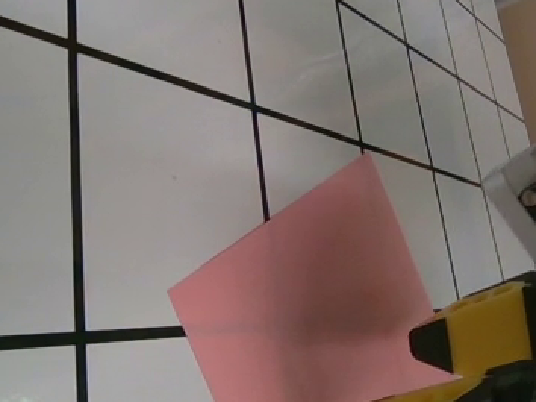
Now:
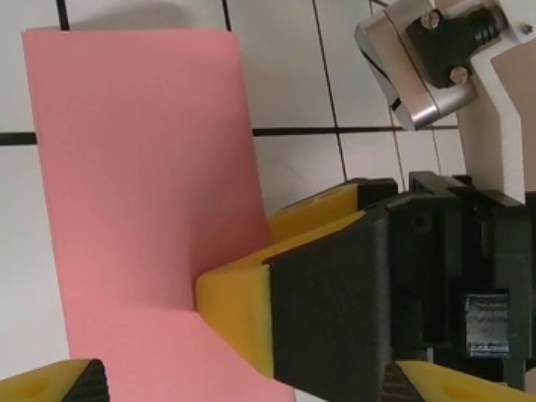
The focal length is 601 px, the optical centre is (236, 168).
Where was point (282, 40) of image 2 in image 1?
[414, 231]
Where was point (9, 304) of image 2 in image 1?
out of view
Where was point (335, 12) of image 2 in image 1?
[455, 202]
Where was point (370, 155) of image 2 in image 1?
hidden
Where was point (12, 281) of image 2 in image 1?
out of view
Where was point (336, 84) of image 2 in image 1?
[459, 266]
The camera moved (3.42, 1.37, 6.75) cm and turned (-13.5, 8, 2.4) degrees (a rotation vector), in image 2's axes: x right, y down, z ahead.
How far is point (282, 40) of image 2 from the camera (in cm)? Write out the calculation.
Same point in image 1: (414, 231)
Lens distortion: small
With the camera's turn undone = (414, 231) rotated by (13.5, -8, -2.4) degrees = (326, 83)
Parallax in x = 326 - 282 = 44 px
Pixels from centre = 326 - 236 = 90 px
Depth = (focal length * move right - pixels from centre * move ahead) / parallax = (601 * 3.42 - 90 * 6.75) / 44 = (2055.42 - 607.5) / 44 = 1447.92 / 44 = 32.9 cm
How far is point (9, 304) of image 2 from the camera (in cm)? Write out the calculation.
Same point in image 1: out of view, so can't triangulate
Depth ≈ 16.6 cm
